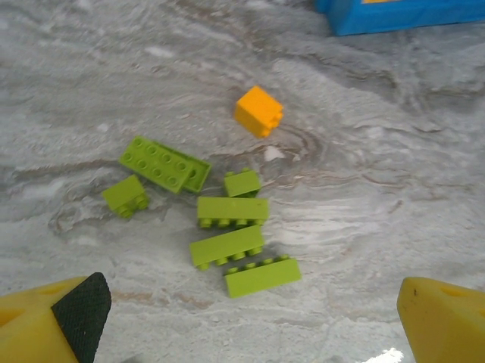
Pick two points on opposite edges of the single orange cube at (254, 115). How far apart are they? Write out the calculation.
True size ≈ 4.2 cm
Edges: (245, 127), (271, 96)
Size in the image = √((271 - 245)² + (127 - 96)²) = 40 px
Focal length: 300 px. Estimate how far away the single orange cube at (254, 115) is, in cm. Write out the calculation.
Distance from the camera = focal length × true size / size in the image = 300 × 4.2 / 40 = 31.5 cm
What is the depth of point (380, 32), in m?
0.41
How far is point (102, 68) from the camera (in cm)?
32.7
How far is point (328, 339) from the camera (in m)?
0.27
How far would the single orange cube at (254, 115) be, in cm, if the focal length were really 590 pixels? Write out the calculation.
Distance from the camera = focal length × true size / size in the image = 590 × 4.2 / 40 = 62.0 cm
